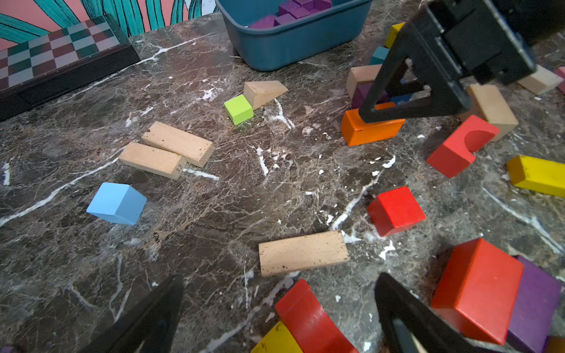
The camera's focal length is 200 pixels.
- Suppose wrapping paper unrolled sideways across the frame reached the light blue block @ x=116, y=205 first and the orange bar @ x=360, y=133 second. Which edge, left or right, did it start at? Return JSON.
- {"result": "left"}
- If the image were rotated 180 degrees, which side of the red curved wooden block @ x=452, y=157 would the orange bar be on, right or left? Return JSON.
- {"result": "right"}
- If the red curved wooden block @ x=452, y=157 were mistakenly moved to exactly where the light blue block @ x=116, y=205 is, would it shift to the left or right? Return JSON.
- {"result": "left"}
